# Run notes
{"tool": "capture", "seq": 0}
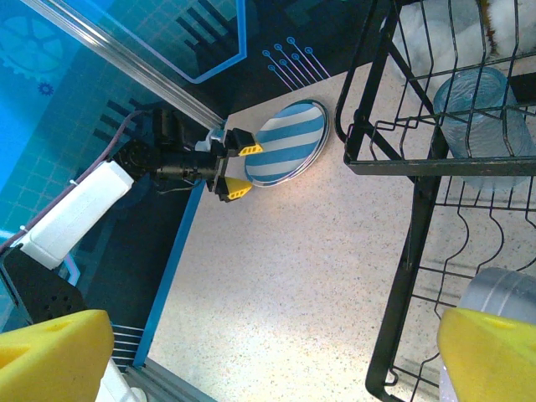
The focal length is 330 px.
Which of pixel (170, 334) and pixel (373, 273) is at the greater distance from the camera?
pixel (170, 334)
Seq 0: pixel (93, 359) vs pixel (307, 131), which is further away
pixel (307, 131)
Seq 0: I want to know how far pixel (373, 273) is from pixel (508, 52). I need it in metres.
0.37
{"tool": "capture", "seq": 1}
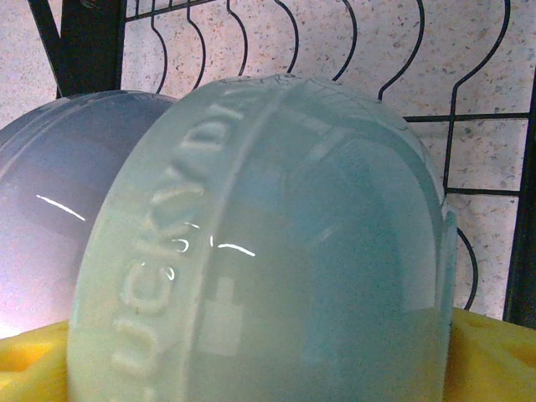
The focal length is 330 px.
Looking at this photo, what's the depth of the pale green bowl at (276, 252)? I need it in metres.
0.06
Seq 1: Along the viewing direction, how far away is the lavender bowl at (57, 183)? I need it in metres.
0.09
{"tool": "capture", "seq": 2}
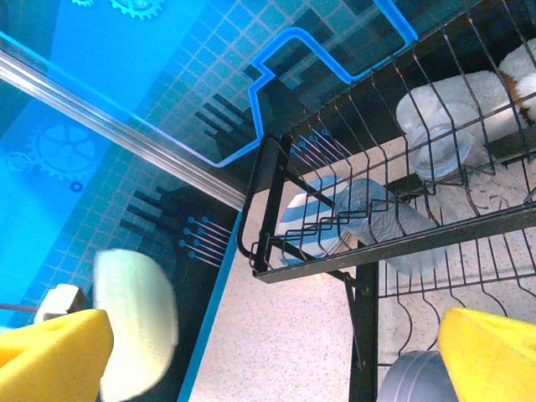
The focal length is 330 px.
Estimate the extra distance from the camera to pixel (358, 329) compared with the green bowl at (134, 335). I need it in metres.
0.11
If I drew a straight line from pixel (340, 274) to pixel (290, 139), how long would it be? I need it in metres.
0.18
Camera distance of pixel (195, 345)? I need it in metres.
0.87
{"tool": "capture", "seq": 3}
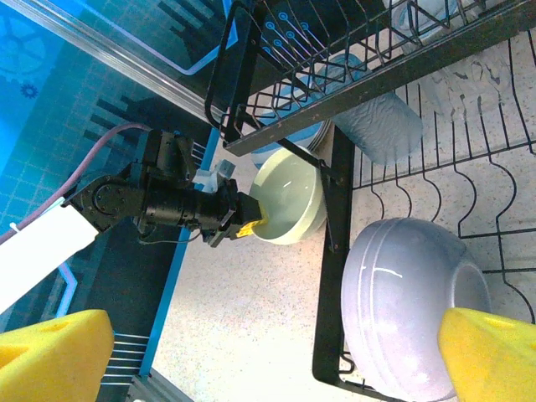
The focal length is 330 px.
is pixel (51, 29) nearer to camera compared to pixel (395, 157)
No.
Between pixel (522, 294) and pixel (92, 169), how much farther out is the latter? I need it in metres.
0.48
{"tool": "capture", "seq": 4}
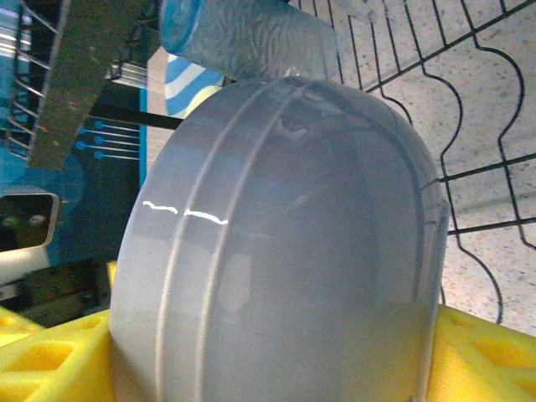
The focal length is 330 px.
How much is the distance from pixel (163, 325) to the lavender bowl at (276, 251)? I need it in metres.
0.03
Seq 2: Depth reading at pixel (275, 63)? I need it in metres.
0.56
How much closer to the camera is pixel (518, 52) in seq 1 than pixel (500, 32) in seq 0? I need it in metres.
0.27
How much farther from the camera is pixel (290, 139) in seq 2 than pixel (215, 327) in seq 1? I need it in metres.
0.36
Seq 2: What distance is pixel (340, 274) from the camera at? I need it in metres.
0.42
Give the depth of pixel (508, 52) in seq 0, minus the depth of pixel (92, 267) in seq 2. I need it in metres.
-0.31
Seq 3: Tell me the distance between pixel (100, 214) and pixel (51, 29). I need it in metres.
0.60
